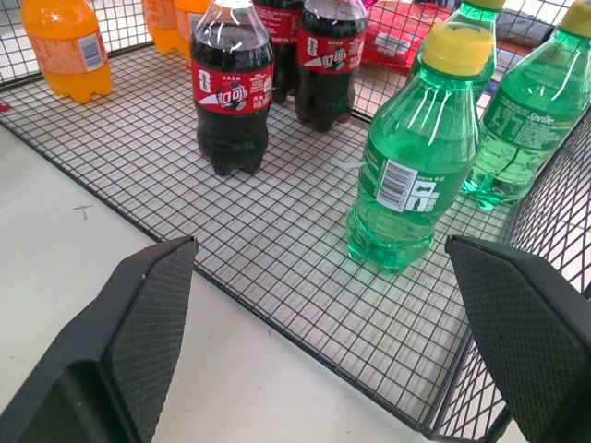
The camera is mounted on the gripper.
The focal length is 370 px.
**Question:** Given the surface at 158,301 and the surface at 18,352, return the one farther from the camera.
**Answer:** surface at 18,352

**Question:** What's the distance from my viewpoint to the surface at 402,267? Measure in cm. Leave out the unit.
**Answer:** 26.5

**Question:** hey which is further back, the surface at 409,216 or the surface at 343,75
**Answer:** surface at 343,75

